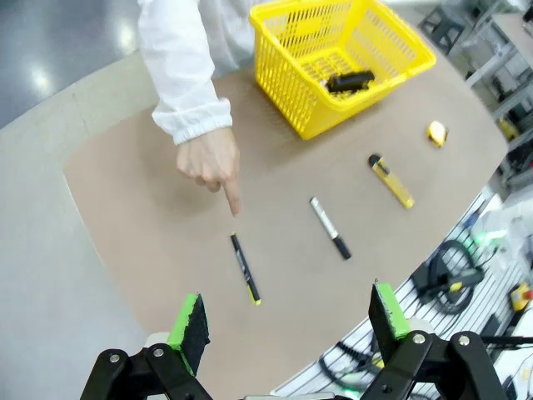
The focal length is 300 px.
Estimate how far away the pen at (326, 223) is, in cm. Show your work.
True size ~ 13.7 cm
Opposite edges: (311, 198), (348, 258)
Apparent size = sqrt((348 - 311)**2 + (258 - 198)**2) = 70 px
Distance from the camera = focal length * true size / apparent size = 300 * 13.7 / 70 = 58.7 cm
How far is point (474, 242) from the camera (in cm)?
80.8
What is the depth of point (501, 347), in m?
0.495
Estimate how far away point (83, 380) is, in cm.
104.6
